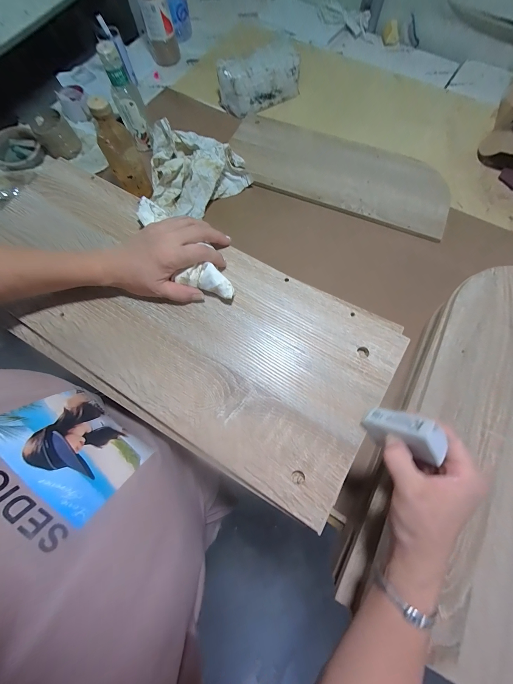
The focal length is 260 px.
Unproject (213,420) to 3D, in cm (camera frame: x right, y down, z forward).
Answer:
(-4.8, 8.8, 29.3)

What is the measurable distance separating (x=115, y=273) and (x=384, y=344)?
33.4cm

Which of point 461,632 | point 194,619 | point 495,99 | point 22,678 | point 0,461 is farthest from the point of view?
point 495,99

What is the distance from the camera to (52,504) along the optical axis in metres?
0.186

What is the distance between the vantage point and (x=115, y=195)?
1.299 ft

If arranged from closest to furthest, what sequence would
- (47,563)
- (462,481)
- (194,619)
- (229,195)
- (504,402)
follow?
(47,563) < (462,481) < (194,619) < (504,402) < (229,195)

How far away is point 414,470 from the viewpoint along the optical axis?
0.224m

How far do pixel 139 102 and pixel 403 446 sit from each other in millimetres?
948

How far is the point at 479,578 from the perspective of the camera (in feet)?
1.071

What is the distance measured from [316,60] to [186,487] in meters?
1.049

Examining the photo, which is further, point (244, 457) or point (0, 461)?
point (244, 457)

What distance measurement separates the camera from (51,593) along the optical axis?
5.91 inches

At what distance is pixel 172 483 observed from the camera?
27.7 cm

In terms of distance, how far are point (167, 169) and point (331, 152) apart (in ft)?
1.358

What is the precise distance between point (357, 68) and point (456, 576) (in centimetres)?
116.7

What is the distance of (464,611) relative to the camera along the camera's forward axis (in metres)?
0.317

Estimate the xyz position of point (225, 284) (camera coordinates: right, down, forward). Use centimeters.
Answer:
(-3.8, -7.1, 31.9)

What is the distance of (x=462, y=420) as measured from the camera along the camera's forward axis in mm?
382

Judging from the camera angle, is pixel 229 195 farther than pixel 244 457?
Yes

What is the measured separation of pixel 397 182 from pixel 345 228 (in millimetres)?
176

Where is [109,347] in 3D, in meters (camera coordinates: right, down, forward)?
(-0.182, 0.007, 0.323)

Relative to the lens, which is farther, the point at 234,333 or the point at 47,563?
the point at 234,333

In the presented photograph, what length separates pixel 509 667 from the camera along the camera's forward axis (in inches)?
11.75
